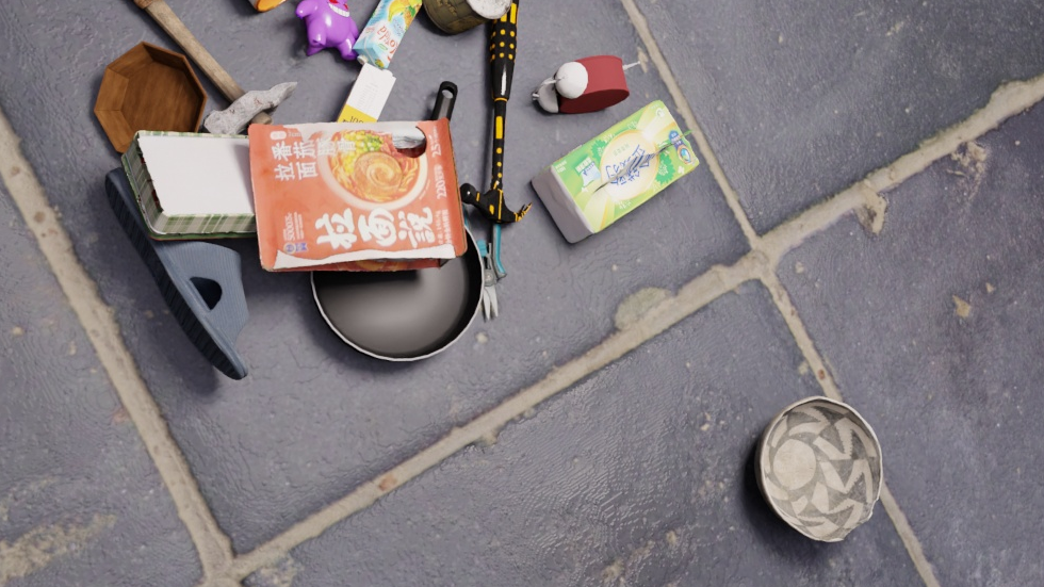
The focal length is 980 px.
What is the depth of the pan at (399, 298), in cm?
116.5
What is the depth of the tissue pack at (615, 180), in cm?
122.4
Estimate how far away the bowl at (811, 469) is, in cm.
126.6
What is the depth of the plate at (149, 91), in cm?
107.4
